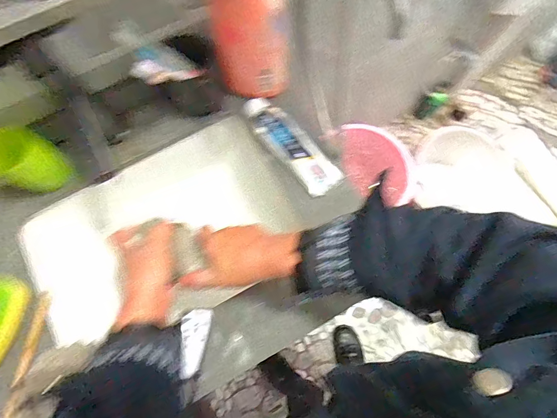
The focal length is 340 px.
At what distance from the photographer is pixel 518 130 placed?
128.1 cm

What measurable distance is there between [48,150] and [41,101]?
76 mm

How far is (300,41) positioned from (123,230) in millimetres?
483

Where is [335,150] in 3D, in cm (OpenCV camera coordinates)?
(18.2, -18.4, 106.0)

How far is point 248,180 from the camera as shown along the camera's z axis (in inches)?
25.22

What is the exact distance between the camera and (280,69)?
1.714ft

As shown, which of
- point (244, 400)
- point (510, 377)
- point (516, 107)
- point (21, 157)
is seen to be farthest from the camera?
point (516, 107)

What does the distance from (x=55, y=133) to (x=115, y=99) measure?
0.10 meters

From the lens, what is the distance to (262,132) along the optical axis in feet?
1.78

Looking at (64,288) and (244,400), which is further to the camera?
(244,400)

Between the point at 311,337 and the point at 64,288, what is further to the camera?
the point at 311,337

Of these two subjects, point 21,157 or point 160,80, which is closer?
point 160,80

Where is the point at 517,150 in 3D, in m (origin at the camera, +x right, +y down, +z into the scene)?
(0.914, -0.223, 1.243)

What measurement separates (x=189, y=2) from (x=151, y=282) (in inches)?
14.61

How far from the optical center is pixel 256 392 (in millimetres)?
1136

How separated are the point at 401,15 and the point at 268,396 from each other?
113.5cm

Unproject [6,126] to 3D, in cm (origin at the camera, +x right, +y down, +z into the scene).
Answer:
(-37.0, -11.3, 48.5)

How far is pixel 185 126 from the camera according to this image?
1.960ft

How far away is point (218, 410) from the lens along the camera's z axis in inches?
43.72

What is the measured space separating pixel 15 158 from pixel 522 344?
0.63 m

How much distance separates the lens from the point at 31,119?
50.0 cm

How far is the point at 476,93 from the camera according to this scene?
1.30 m

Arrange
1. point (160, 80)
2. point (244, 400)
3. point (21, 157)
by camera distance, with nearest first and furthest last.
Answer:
point (160, 80) < point (21, 157) < point (244, 400)
